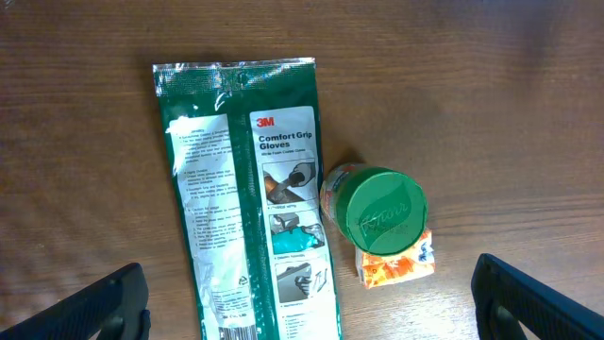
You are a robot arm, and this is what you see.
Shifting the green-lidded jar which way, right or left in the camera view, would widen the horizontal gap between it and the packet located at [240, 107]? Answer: Right
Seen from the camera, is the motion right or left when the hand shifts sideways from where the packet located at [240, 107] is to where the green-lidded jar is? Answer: Right
